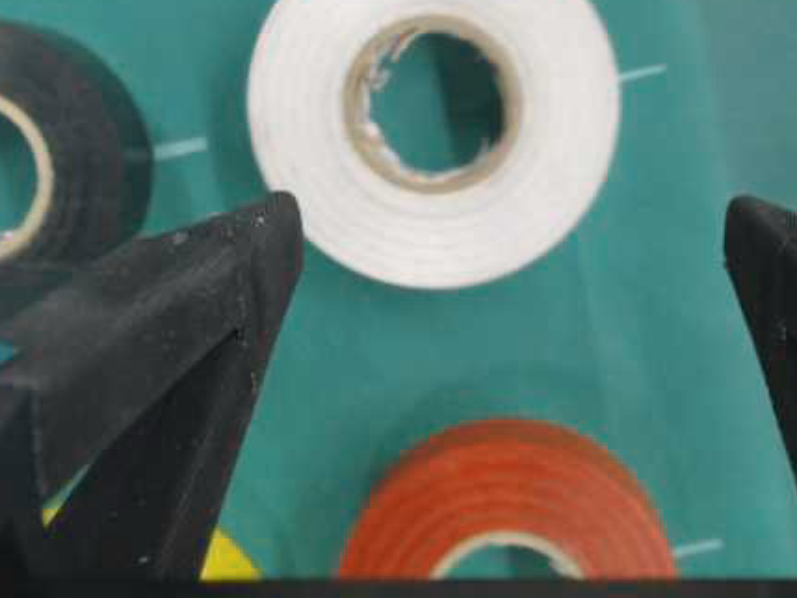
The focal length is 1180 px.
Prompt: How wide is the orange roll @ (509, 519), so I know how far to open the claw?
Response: 2.7 centimetres

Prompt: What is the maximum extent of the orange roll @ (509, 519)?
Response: 6.1 centimetres

